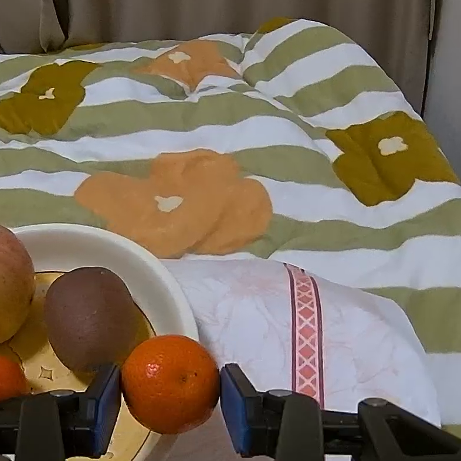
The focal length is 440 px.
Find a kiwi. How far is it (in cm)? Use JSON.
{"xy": [90, 312], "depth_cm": 22.0}
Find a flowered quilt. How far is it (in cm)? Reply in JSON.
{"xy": [270, 143], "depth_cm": 64.6}
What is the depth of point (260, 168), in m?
0.622
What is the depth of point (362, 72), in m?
0.751
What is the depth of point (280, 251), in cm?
53.7
